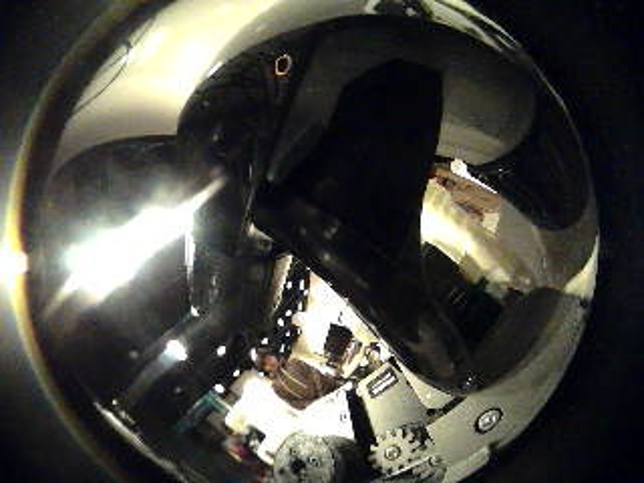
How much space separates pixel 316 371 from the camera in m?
1.17
